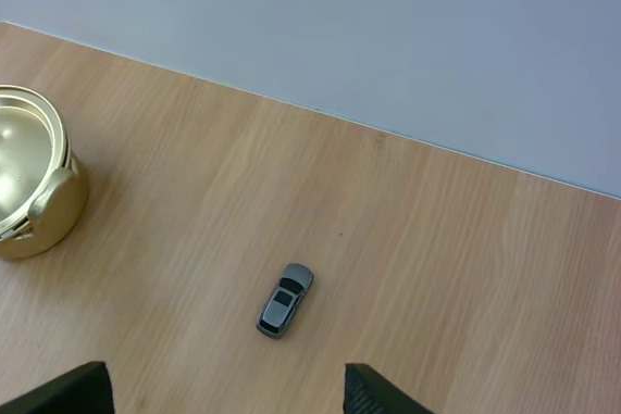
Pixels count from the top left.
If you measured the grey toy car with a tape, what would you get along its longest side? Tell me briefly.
Around 6.5 cm, longest side.
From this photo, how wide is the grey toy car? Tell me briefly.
The grey toy car: about 2.4 cm.
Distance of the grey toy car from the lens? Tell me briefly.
Estimated at 35.2 cm.
